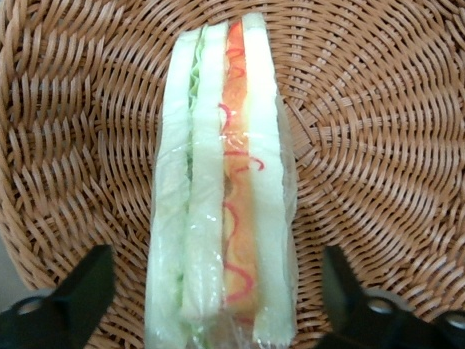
Which direction in the camera image, right or left, would you advise sending the gripper so it ends up nearer the basket weave at column 408, row 85?
Right.
Sorting the basket weave at column 408, row 85 and the sandwich at column 222, row 207 by pixel row counted from the top, largest first, which ends up first in the list: the basket weave at column 408, row 85 or the sandwich at column 222, row 207?
The sandwich.
If a card slides sideways across the lens and the basket weave at column 408, row 85 is still visible after the sandwich at column 222, row 207 is hidden, which side did the card come from, right or left?
Left.
If the sandwich at column 222, row 207 and the basket weave at column 408, row 85 were towed in a line straight toward the camera, would the sandwich at column 222, row 207 be in front?
Yes.
